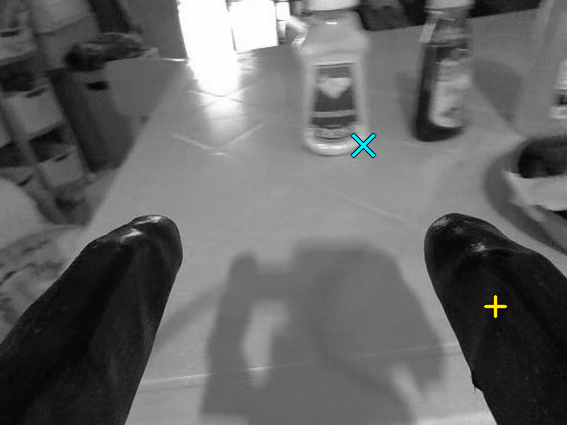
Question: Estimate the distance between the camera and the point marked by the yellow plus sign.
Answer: approx. 7.2 cm

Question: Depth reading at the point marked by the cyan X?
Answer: approx. 38.1 cm

